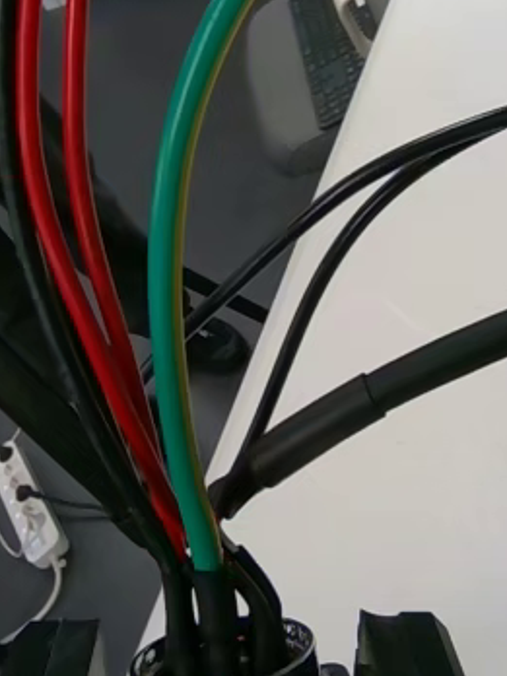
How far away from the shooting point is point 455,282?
513mm

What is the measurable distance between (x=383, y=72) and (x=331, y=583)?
0.466 m

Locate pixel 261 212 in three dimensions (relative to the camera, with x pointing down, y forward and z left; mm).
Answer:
(-324, 1949, -20)

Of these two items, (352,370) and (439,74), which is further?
(439,74)

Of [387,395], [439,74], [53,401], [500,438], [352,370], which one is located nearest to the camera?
[387,395]

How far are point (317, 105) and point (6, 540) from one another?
1.265 metres

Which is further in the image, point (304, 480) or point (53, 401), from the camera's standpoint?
point (53, 401)

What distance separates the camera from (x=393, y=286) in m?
0.535

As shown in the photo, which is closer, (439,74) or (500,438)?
(500,438)

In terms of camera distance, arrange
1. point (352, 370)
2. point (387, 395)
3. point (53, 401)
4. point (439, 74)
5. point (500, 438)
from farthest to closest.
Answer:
point (53, 401) → point (439, 74) → point (352, 370) → point (500, 438) → point (387, 395)

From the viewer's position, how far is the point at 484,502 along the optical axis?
42.5cm

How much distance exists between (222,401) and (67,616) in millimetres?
554

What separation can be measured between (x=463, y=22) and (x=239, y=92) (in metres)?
1.741

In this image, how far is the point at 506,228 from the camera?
522mm

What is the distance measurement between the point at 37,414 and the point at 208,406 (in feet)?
3.084

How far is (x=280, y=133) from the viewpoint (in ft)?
3.880

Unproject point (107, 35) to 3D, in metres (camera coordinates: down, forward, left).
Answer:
(-1.205, 2.960, 0.579)

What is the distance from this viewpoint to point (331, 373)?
1.686 feet

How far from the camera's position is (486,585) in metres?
0.397

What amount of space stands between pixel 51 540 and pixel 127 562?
0.194 m

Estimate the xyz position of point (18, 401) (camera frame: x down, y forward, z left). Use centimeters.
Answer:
(5.9, 72.3, 22.2)

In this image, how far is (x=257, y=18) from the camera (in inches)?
54.40

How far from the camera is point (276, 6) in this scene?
136.4 cm
